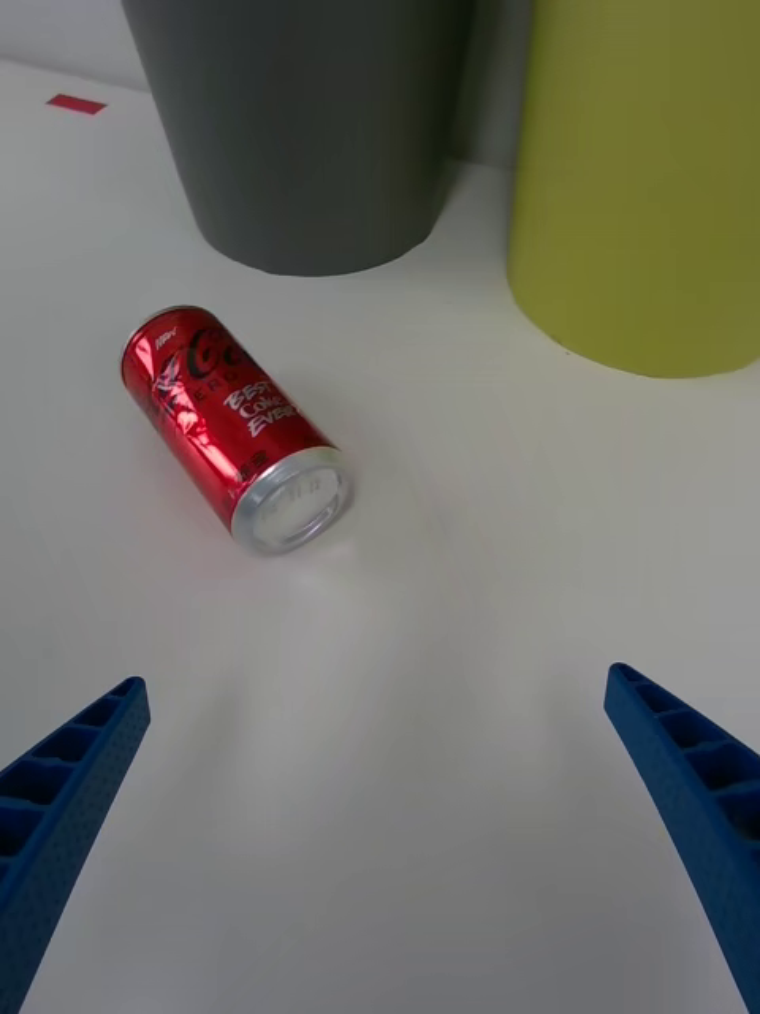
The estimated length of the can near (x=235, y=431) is 11.3 centimeters.
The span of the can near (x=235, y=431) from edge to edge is 4.7 centimeters.
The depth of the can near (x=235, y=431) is 22.4 centimeters.
